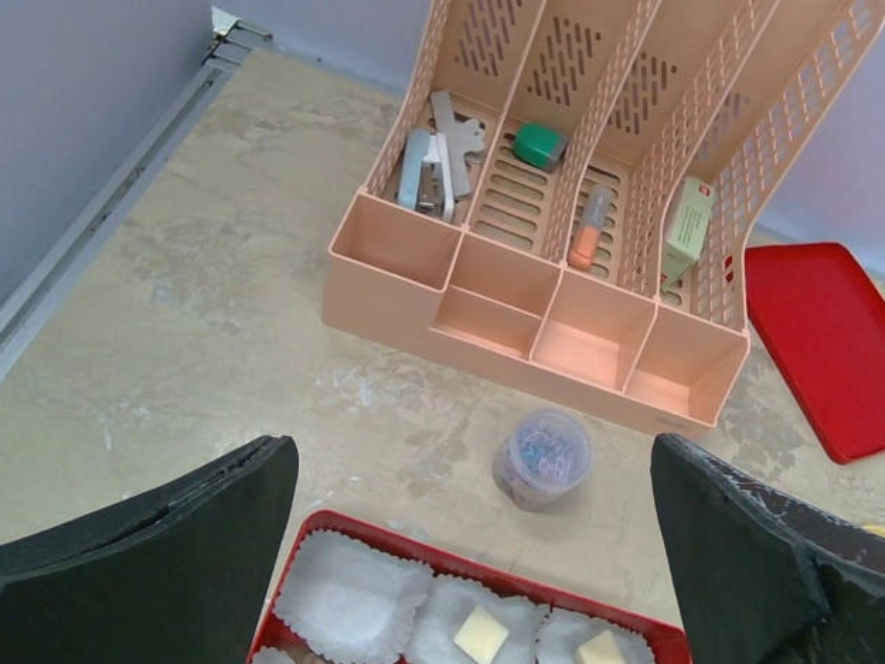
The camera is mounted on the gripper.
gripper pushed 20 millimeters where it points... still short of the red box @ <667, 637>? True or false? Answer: true
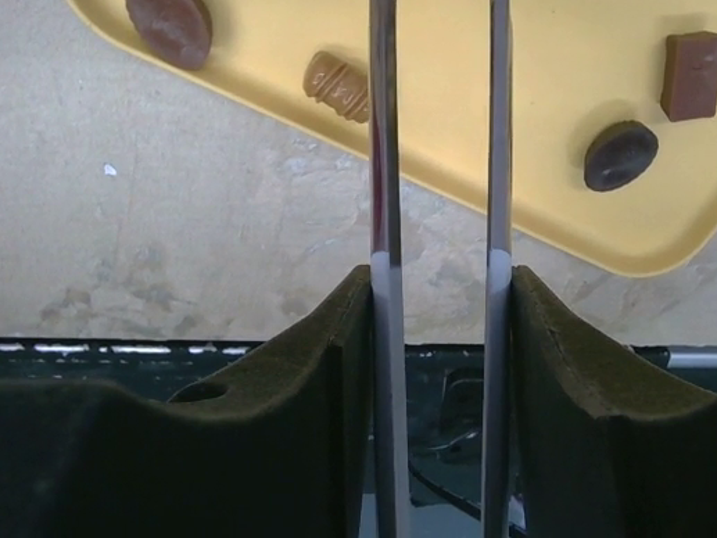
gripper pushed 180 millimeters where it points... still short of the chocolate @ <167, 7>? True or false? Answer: false
